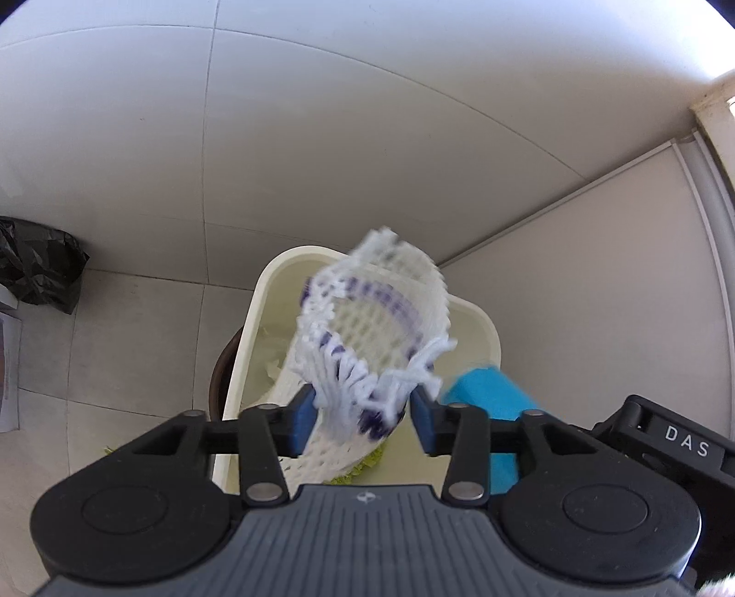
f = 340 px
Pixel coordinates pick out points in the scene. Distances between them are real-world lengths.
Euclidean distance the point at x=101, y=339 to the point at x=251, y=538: 113.4 centimeters
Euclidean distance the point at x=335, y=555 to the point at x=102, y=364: 113.9 centimeters
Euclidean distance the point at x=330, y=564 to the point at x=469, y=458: 4.2 centimeters
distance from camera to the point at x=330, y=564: 3.8 centimeters
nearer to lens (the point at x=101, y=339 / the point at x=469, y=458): The point at x=469, y=458
